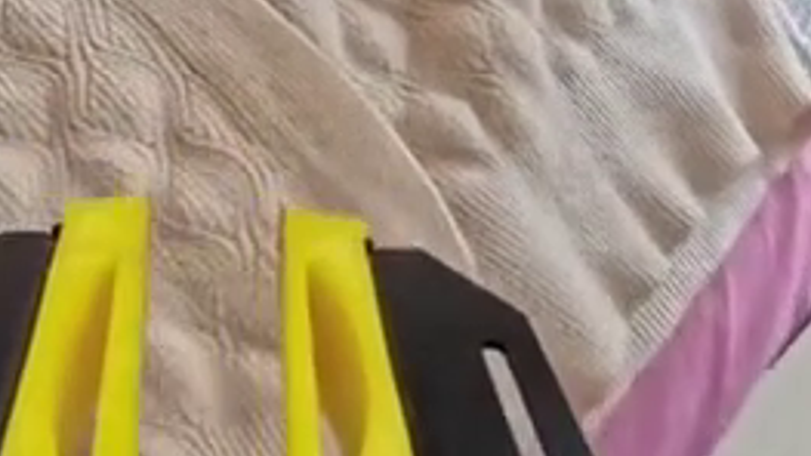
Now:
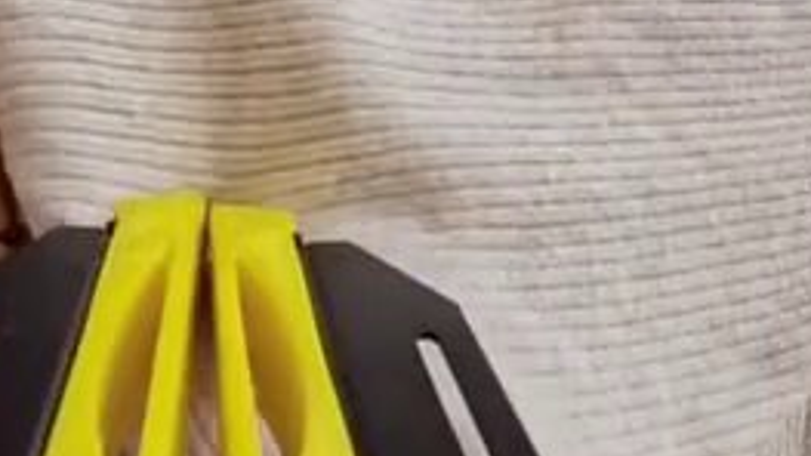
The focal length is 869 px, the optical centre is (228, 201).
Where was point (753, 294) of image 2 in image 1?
out of view
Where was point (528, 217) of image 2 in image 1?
out of view
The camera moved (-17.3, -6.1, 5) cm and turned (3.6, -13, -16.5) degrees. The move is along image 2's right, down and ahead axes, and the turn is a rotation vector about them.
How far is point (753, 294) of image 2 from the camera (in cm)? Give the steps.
Match in image 1: out of view, so can't triangulate
Depth ≈ 19.9 cm
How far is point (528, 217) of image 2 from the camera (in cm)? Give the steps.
Match in image 1: out of view, so can't triangulate
Depth ≈ 20.4 cm
